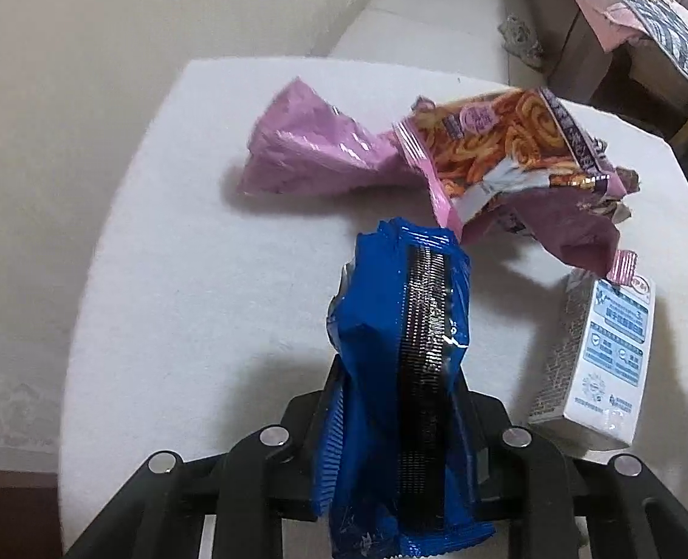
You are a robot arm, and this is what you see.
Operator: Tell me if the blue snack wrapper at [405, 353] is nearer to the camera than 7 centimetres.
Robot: Nope.
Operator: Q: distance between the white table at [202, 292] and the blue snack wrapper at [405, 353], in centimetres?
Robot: The distance is about 14.2 centimetres.
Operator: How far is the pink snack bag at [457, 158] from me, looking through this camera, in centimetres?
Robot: Roughly 18.2 centimetres from the viewpoint.
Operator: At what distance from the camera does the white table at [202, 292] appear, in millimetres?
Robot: That's 199 millimetres.
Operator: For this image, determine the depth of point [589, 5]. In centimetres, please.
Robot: About 64.5 centimetres.
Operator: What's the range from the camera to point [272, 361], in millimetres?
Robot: 185 millimetres.
